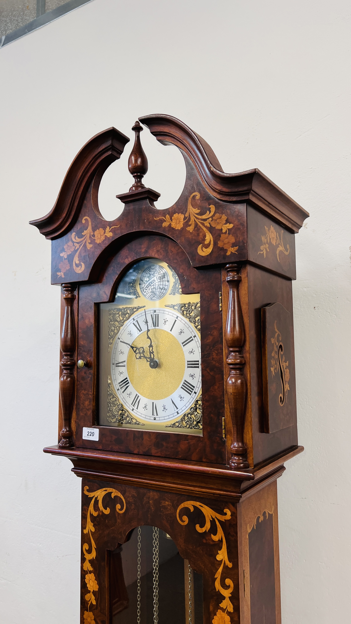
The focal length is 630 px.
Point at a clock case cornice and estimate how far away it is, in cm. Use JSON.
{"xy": [148, 219], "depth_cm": 143.1}
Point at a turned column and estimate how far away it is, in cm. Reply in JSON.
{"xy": [237, 368], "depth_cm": 129.3}
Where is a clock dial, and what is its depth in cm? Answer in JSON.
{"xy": [152, 353], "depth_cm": 143.8}
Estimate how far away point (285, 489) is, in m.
1.681
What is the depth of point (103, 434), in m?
1.472
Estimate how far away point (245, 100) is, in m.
1.836
